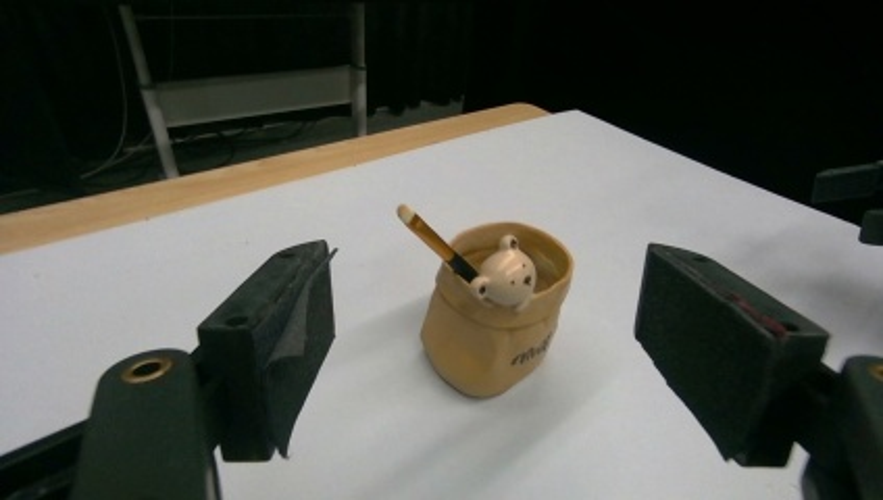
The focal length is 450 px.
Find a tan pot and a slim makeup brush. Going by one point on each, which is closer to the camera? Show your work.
Tan pot: pixel (486, 340), depth ~ 24.3 cm
Slim makeup brush: pixel (417, 226), depth ~ 20.5 cm
Depths: 20.5 < 24.3
Closer to the camera: slim makeup brush
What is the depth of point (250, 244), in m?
0.364
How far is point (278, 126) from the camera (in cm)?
209.1
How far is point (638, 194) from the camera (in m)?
0.501
